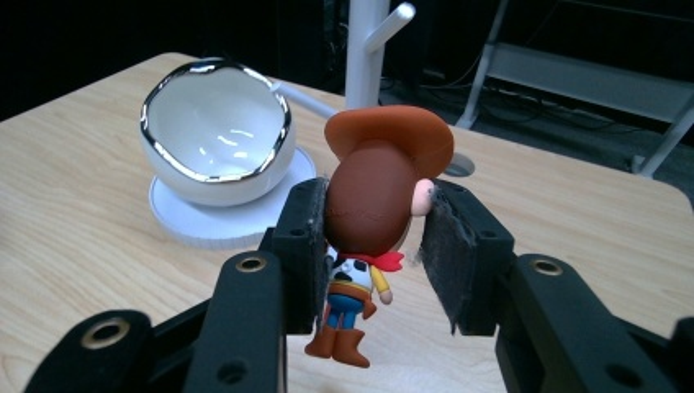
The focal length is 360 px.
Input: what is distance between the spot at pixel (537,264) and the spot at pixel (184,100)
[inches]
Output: approx. 13.0 in
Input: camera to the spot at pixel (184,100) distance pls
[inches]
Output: approx. 12.8 in
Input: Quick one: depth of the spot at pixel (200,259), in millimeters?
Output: approx. 312 mm
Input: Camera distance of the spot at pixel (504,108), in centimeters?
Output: approx. 181.4 cm
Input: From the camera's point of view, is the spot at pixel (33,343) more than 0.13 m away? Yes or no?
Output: yes
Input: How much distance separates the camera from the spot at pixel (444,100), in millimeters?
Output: approx. 1869 mm
